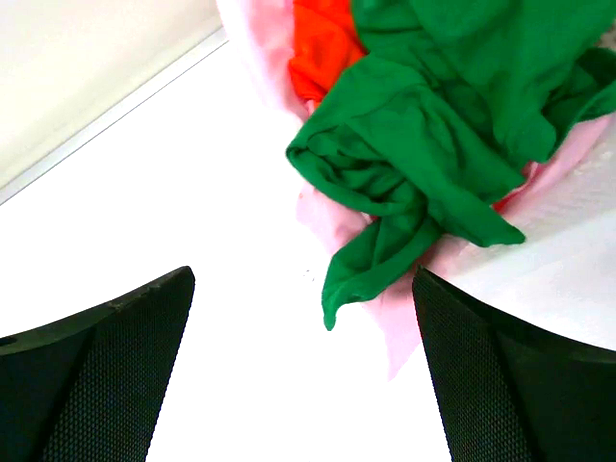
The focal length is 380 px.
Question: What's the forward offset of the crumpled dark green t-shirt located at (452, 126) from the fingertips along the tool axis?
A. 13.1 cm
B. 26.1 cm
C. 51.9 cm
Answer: A

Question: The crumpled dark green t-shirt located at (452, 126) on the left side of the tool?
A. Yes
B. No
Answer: B

